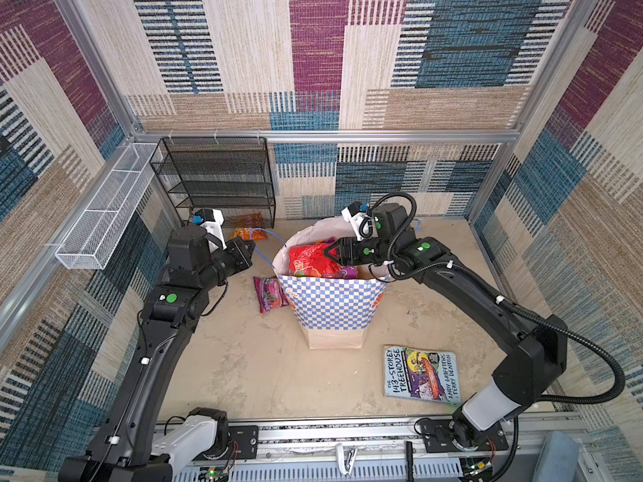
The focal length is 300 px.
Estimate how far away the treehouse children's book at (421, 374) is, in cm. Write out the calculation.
Actual size ≈ 19.7 cm
Endpoints: (384, 370), (458, 377)
Apparent size = √((458 - 384)² + (377 - 370)²) = 74 px
Distance from the camera = focal length × actual size / apparent size = 300 × 19.7 / 74 = 79.9 cm
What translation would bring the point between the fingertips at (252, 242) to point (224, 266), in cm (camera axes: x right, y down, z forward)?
-3.0, 5.0, -12.0
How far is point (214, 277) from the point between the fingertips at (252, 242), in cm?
16.5
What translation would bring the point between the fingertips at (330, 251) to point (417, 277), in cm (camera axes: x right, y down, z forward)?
15.7, 4.9, -20.1
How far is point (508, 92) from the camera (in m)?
0.904
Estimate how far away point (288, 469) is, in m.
0.715
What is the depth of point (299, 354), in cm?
89.7
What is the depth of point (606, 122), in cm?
69.2
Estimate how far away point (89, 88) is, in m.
0.790
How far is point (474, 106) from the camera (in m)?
0.935
